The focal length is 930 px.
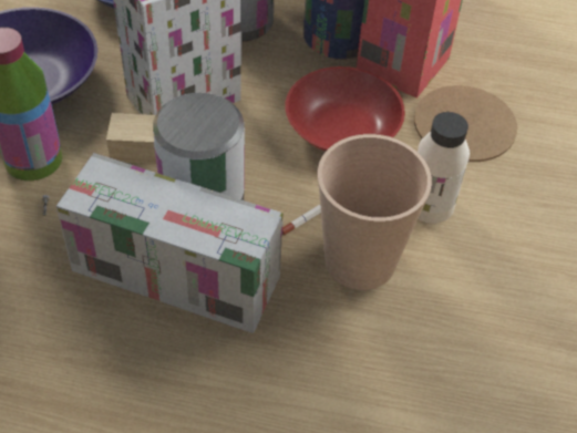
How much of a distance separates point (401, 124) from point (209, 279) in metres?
0.264

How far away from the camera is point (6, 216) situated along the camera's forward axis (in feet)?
2.695

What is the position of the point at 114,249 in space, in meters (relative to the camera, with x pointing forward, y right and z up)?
(0.736, -0.138, -0.026)

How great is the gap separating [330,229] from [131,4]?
0.260 meters

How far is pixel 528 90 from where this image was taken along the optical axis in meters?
0.947

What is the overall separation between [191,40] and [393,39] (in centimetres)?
20.3

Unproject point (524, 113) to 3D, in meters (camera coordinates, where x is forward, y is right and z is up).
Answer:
(0.926, 0.237, 0.103)

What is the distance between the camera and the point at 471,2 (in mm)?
1032

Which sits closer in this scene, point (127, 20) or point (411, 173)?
point (411, 173)

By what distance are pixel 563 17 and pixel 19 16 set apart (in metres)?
0.584

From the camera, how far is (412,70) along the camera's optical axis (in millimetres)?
909

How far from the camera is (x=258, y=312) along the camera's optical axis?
750mm

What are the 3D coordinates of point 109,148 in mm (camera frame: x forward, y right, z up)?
(852, -165, 62)

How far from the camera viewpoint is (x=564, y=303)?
0.785 meters

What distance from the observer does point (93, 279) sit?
0.783 m

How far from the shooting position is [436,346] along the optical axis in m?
0.755

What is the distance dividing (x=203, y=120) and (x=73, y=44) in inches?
10.22

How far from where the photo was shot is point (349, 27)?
924 mm

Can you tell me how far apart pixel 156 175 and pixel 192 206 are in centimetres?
4.3
